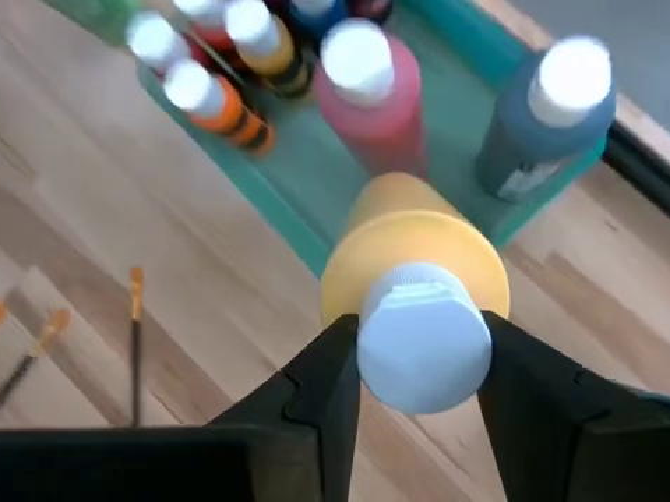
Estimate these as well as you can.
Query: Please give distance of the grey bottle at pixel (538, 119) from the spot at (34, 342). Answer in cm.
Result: 42 cm.
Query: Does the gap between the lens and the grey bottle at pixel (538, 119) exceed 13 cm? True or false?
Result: True.
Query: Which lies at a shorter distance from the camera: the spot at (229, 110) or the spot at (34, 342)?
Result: The spot at (229, 110).
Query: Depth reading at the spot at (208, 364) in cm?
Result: 36 cm.
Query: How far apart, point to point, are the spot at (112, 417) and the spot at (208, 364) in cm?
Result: 9 cm.
